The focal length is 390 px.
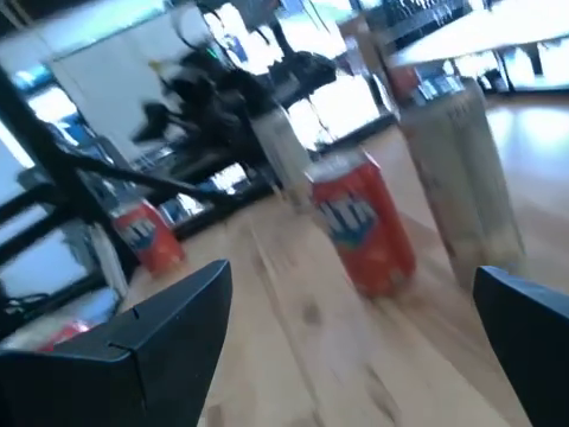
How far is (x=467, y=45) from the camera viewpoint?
1.329 feet

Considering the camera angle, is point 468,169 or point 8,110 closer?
point 468,169

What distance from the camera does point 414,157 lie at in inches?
10.29

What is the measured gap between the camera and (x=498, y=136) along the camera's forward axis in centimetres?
52.4

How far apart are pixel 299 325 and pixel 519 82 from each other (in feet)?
1.874

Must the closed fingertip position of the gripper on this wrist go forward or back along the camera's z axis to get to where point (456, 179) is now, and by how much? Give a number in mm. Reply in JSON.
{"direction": "forward", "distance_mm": 140}

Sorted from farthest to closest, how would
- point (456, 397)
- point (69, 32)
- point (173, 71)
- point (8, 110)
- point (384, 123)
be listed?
1. point (69, 32)
2. point (384, 123)
3. point (8, 110)
4. point (173, 71)
5. point (456, 397)

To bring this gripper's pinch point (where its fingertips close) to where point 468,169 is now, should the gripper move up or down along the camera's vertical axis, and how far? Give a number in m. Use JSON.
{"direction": "up", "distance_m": 0.048}

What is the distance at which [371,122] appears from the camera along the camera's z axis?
2.724ft

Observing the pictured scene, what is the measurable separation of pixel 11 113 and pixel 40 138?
0.196 ft

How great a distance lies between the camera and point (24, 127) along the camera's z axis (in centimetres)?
69.5

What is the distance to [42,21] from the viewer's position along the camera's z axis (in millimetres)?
2322

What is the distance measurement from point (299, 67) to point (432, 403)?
29.46 inches

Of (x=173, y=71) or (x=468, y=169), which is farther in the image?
(x=173, y=71)

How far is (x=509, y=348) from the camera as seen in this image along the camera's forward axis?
0.087 meters

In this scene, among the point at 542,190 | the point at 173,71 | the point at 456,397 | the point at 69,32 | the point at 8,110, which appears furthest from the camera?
the point at 69,32

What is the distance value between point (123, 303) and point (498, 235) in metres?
0.556

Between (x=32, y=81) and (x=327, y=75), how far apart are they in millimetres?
2152

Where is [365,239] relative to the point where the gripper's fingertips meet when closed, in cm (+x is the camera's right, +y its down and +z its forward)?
(4.5, 0.2, 20.4)

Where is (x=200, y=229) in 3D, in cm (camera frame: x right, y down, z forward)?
(-16.2, 3.1, 78.5)

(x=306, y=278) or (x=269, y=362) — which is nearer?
(x=269, y=362)

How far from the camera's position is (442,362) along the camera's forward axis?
0.250 m

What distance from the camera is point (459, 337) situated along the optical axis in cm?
26.0

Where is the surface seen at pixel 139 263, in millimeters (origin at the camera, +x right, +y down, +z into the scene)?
(-262, 92, 734)

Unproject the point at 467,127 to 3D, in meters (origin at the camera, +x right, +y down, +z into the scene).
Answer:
(0.116, -0.055, 0.233)

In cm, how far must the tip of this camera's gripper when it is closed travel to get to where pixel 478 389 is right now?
17.2

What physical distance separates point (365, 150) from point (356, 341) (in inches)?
20.50
